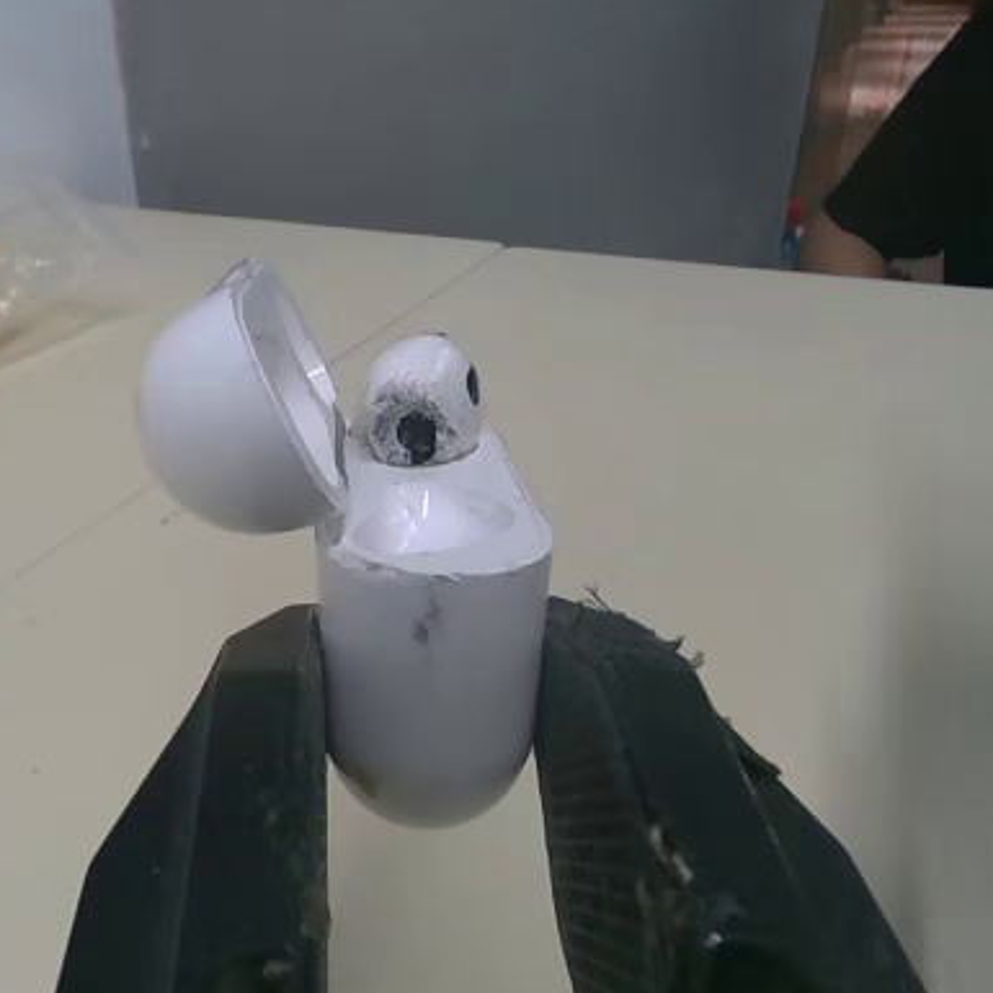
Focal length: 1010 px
Measured side to side, is the lid larger than 3 cm?
No
